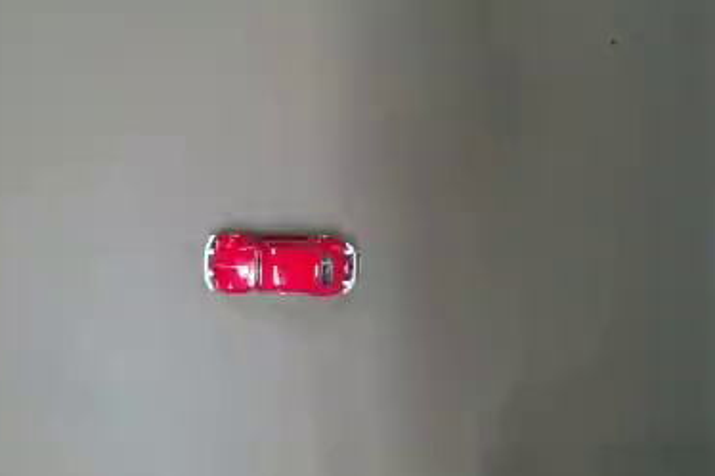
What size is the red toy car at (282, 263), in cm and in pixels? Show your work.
True size ≈ 11.6 cm
Endpoints: (205, 262), (356, 265)
Size in the image = √((356 − 205)² + (265 − 262)²) = 151 px
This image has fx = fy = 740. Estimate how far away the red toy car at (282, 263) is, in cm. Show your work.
Distance from the camera = focal length × true size ÷ size in the image = 740 × 11.6 ÷ 151 = 56.8 cm
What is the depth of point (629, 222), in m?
0.581
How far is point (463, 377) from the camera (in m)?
0.601
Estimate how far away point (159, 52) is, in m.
0.566
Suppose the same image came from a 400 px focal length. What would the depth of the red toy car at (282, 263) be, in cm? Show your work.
Distance from the camera = focal length × true size ÷ size in the image = 400 × 11.6 ÷ 151 = 30.7 cm
